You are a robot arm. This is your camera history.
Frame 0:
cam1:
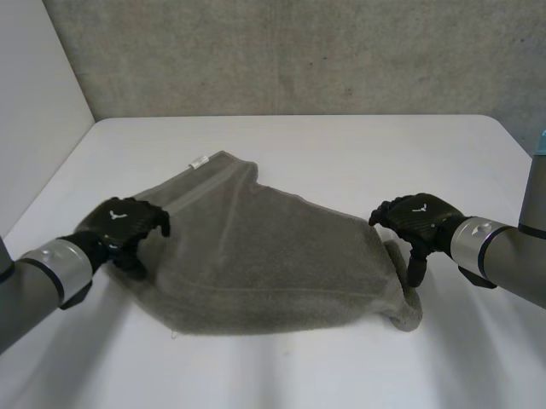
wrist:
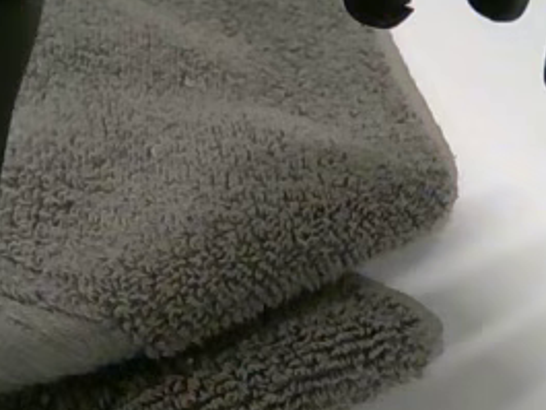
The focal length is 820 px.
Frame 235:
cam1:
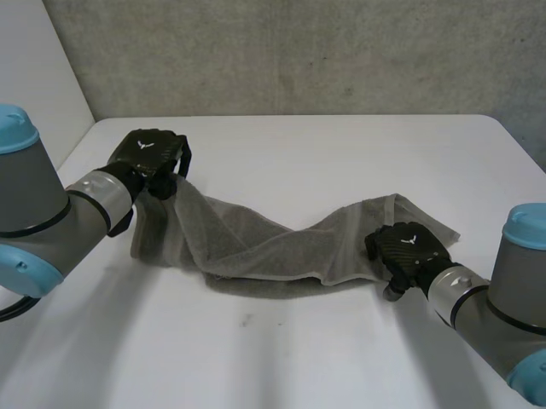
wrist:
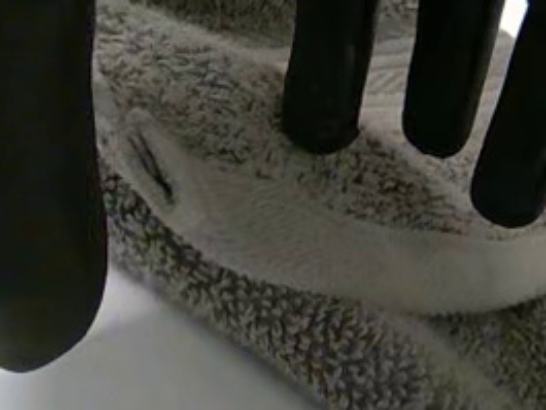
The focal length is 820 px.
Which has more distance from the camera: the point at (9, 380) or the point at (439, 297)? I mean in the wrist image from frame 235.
point at (439, 297)
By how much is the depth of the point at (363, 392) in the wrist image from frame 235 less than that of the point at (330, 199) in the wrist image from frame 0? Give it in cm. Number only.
6.8
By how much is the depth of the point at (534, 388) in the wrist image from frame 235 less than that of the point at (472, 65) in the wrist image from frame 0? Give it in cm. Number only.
18.1
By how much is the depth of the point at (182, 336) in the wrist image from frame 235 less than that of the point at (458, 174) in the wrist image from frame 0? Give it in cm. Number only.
11.2
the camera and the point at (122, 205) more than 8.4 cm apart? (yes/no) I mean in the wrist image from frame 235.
yes
